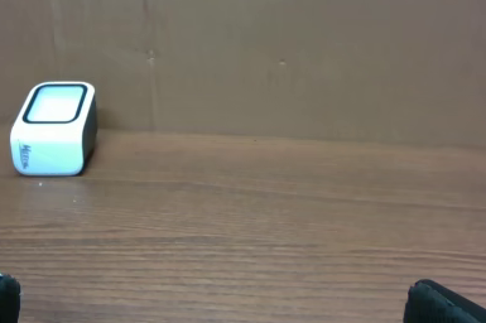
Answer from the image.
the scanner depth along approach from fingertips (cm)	38.7
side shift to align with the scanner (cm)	19.4 to the left
